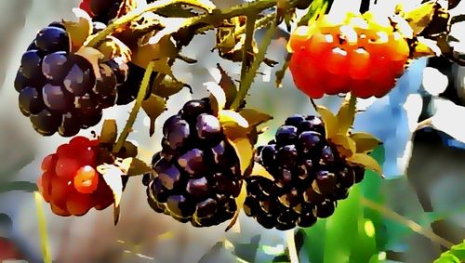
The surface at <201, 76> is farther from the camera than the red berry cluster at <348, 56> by 5 centimeters.
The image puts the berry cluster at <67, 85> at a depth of 21 centimeters.
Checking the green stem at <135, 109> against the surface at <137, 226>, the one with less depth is the green stem at <135, 109>.
